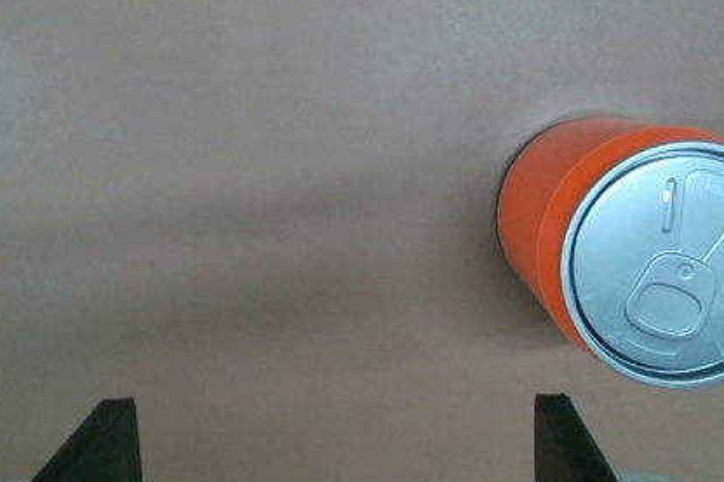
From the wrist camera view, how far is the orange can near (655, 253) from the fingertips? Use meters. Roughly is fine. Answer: approx. 0.34 metres
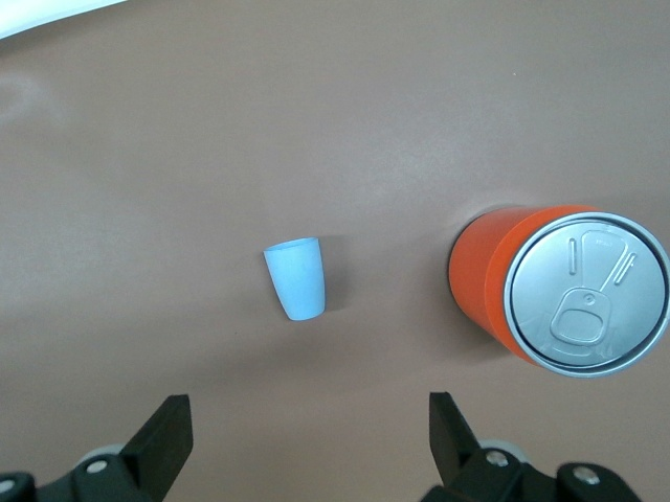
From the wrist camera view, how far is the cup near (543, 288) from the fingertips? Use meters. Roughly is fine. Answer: approx. 0.32 metres
